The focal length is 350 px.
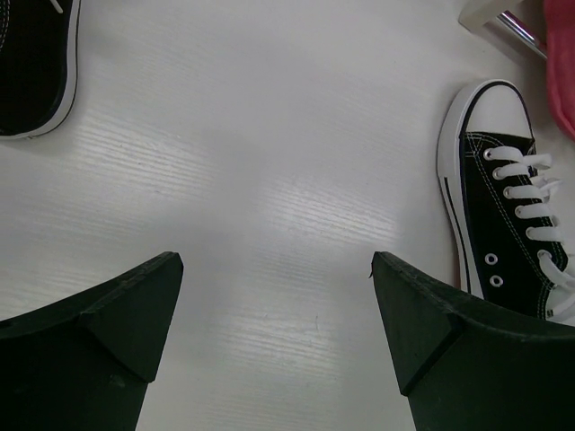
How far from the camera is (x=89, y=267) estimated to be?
233 mm

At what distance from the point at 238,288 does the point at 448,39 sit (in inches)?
11.12

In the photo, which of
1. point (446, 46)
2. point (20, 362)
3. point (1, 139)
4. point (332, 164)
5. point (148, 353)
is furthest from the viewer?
point (446, 46)

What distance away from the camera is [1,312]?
21.9 centimetres

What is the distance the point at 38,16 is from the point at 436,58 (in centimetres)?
29.1

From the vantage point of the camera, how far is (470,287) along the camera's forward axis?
28.7 cm

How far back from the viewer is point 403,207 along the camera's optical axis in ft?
1.00

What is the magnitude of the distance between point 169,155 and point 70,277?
0.10 metres

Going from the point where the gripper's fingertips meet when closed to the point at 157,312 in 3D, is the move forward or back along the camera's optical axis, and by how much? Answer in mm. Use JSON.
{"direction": "back", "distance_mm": 26}

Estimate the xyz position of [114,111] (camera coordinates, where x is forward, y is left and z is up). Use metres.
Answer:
(0.234, 0.118, 0.073)

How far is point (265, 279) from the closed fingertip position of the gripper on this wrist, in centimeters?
12.5

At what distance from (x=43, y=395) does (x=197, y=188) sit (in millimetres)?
194

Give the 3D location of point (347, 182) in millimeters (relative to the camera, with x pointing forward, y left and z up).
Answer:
(287, -47, 31)

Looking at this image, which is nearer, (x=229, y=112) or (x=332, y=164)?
(x=229, y=112)

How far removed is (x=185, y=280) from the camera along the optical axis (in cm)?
25.2

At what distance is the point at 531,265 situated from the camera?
0.26 metres

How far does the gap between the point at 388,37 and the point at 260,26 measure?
0.11 meters

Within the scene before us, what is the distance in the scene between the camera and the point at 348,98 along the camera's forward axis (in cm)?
28.4

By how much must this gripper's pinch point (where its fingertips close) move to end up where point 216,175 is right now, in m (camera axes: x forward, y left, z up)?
(0.106, 0.048, 0.049)

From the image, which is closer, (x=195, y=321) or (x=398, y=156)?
(x=195, y=321)

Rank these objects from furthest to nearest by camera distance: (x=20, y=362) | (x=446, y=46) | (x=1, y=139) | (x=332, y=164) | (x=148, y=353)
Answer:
(x=446, y=46) → (x=332, y=164) → (x=1, y=139) → (x=148, y=353) → (x=20, y=362)

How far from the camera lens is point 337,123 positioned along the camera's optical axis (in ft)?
0.93

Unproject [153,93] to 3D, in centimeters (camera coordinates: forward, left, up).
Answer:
(24.0, 9.4, 8.7)

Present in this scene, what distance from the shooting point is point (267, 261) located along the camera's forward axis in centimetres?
27.0

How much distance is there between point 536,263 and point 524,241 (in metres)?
0.02

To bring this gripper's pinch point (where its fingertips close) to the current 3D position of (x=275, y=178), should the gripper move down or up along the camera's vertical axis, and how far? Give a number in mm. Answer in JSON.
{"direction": "up", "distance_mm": 49}

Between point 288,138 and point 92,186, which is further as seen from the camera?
point 288,138
